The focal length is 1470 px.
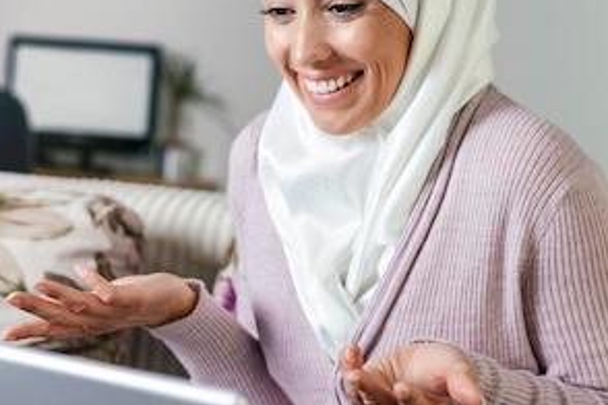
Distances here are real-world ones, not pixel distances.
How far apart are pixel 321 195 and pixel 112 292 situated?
0.25 m

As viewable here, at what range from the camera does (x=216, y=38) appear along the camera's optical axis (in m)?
4.83

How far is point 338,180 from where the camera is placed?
57.7 inches

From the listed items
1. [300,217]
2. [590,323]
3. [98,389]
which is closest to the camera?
[98,389]

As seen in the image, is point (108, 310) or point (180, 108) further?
point (180, 108)

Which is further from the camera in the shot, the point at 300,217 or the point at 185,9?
the point at 185,9

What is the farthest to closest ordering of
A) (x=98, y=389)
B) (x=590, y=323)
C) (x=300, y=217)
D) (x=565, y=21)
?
(x=565, y=21) → (x=300, y=217) → (x=590, y=323) → (x=98, y=389)

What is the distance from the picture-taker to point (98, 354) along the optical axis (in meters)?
1.65

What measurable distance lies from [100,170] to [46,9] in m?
0.67

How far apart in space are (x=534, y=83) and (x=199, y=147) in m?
1.18

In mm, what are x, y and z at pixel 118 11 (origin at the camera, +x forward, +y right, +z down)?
(4969, -628, -648)

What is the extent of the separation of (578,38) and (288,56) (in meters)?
3.00

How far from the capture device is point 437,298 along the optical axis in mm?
1346

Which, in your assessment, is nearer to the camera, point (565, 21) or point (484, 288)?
point (484, 288)

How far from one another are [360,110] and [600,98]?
9.73ft

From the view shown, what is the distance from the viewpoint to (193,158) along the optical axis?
4.83 m

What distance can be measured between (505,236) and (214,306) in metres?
0.34

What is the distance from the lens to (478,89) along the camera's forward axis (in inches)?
56.0

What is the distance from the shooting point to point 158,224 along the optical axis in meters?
1.87

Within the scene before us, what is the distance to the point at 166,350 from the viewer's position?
182 centimetres

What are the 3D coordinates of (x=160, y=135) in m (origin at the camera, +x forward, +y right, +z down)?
(4.95, -0.49, -0.23)

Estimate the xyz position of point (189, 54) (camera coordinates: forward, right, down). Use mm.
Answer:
(4872, -381, -491)

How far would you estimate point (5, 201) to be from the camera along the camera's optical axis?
5.53ft
